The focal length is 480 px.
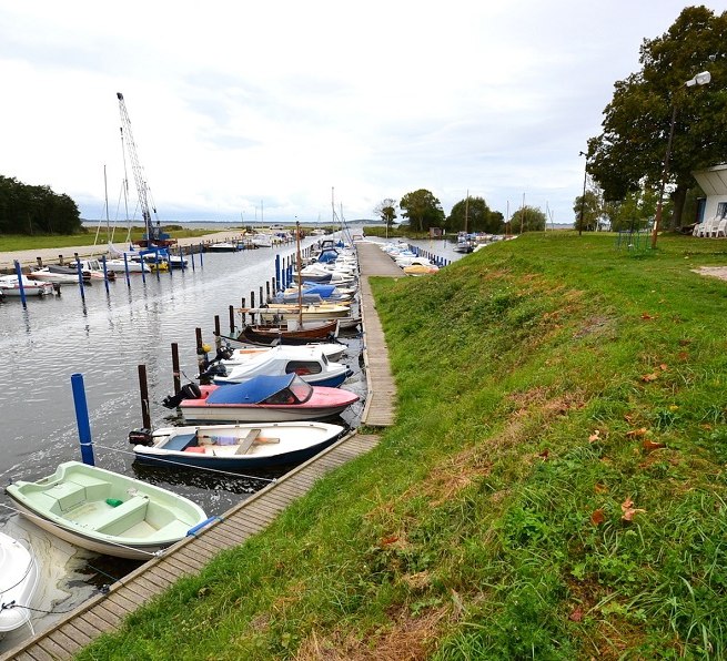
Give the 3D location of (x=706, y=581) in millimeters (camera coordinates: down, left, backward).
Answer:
(2063, -2814, -3912)

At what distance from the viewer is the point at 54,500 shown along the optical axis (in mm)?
10289

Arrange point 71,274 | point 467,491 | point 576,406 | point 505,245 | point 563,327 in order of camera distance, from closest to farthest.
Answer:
point 467,491 < point 576,406 < point 563,327 < point 505,245 < point 71,274

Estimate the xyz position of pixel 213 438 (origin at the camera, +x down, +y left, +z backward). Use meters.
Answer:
(3.17, 4.39, -13.97)

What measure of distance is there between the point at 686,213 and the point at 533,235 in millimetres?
20450

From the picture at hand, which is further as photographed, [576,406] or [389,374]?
[389,374]

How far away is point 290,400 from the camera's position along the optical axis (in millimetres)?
15117

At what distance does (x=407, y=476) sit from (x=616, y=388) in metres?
3.54

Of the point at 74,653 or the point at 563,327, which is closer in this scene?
the point at 74,653

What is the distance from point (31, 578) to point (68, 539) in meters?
1.54

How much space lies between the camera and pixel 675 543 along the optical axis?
4.30 metres

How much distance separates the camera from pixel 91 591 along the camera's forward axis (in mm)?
9117

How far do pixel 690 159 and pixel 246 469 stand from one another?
34.9 m

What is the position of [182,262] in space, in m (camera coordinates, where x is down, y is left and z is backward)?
(-9.75, 25.85, -68.12)

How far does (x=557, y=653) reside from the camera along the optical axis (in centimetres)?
370

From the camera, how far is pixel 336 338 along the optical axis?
25.9 meters

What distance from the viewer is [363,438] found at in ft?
39.7

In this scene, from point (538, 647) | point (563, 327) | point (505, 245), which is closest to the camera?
point (538, 647)

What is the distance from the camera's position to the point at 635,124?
33656mm

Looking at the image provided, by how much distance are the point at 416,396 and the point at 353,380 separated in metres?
7.39

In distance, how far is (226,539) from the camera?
8469 millimetres

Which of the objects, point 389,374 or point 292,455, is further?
point 389,374

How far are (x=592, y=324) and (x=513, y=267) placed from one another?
32.6 feet
